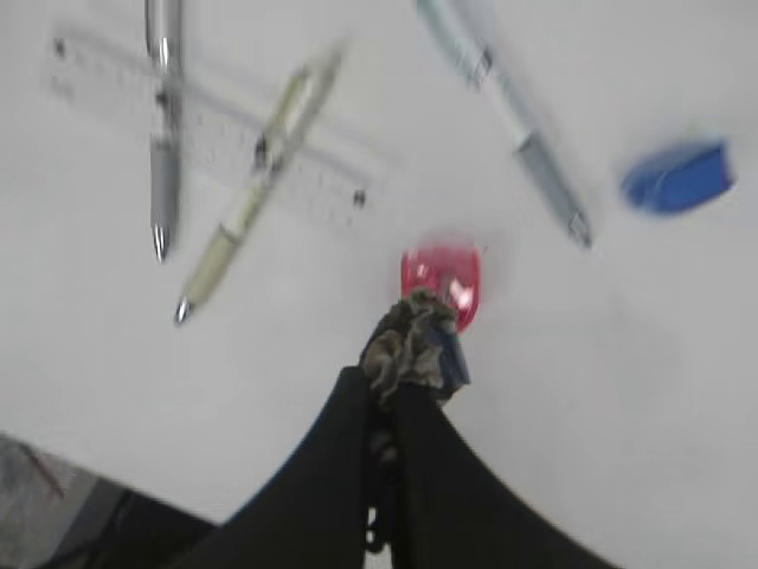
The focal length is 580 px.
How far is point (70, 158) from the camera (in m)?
0.29
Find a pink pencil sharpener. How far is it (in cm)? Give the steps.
Position in the image: (441, 275)
Opposite edges: (400, 288), (480, 288)
Size in pixels = 480 - 400 = 80 px
Physical size ≈ 3.8 cm
Depth = focal length × physical size / size in pixels = 580 × 3.8 / 80 = 27.6 cm
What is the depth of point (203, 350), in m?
0.31
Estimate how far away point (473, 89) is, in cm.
26.4
